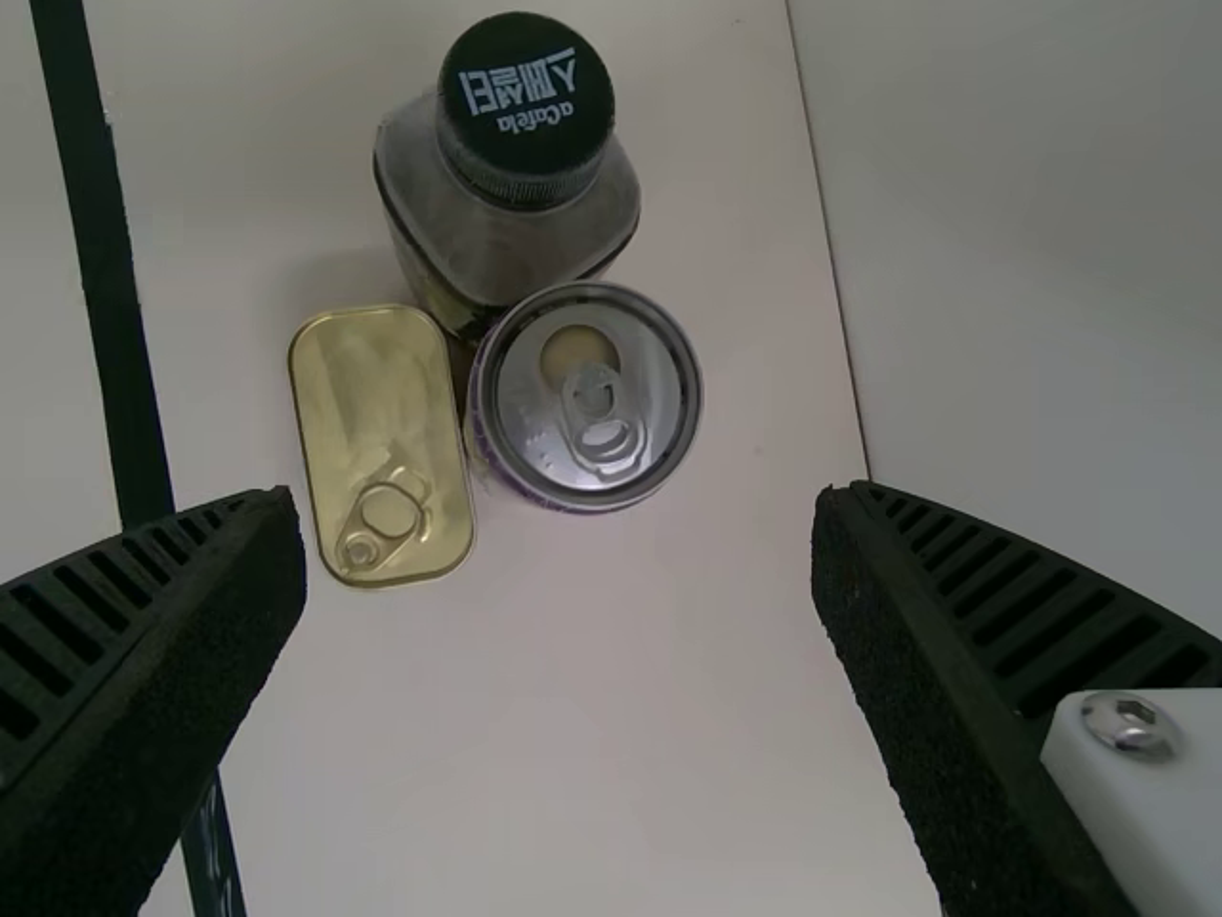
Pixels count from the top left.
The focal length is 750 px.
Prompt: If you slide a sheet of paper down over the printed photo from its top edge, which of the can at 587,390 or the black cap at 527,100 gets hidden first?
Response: the black cap

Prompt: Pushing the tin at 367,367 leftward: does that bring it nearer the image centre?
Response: no

